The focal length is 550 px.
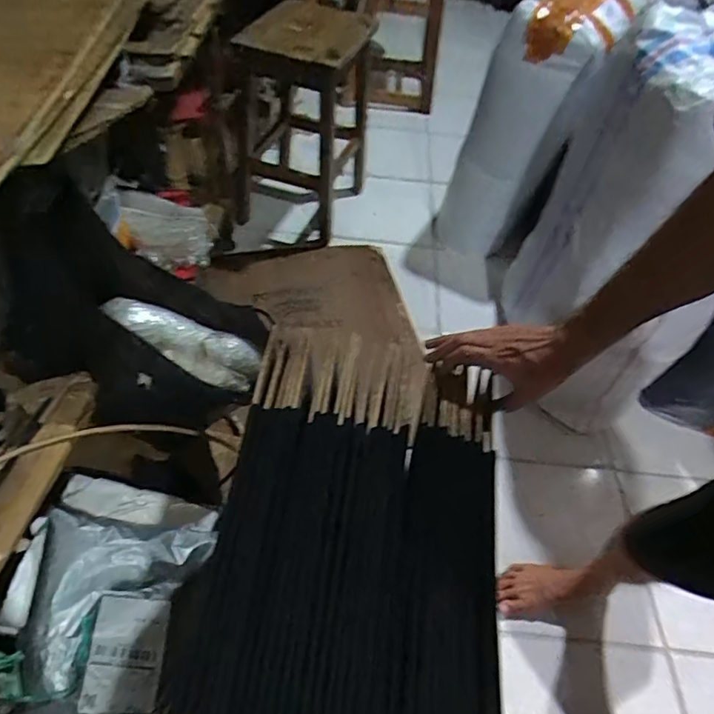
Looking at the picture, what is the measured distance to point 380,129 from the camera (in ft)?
7.757

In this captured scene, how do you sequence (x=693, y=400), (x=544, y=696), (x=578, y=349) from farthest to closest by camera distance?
(x=693, y=400)
(x=544, y=696)
(x=578, y=349)

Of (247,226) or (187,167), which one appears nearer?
(187,167)

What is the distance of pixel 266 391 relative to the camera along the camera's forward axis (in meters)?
0.624

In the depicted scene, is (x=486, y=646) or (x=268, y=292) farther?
(x=268, y=292)

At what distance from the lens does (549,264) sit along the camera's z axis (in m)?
1.409

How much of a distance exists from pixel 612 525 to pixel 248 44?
4.970ft

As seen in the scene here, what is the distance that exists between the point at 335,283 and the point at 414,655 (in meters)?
1.310

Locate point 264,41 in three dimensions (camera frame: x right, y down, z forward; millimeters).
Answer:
(-242, -813, 1466)

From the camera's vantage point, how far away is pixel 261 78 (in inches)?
65.09

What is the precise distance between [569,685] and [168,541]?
2.575 feet

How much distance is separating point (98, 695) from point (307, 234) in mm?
1420

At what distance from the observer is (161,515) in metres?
0.899

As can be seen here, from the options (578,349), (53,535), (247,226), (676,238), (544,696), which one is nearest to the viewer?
(676,238)

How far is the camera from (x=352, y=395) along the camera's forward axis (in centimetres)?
63.8

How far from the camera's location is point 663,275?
0.558 m

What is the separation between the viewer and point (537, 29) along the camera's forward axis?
1.413 meters

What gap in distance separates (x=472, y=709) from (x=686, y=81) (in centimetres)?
109.5

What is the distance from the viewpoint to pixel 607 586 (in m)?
1.058

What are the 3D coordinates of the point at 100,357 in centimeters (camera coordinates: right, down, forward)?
(-40.5, 0.1, 84.5)

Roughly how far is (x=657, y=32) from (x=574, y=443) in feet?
2.929

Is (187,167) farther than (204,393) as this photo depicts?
Yes

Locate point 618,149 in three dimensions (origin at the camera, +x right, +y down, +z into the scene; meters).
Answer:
(0.533, -0.423, 1.182)
